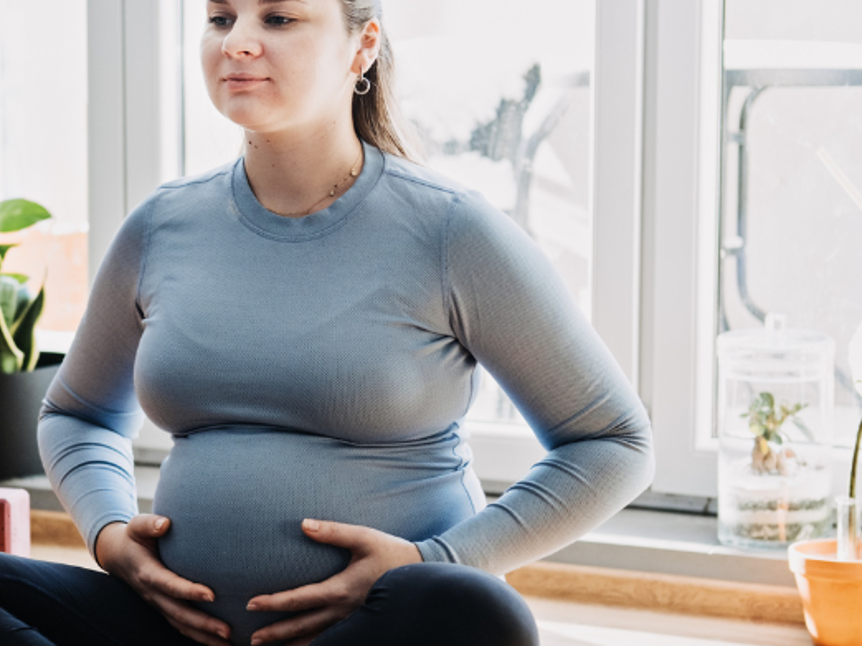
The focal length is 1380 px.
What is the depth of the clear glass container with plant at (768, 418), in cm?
211.9
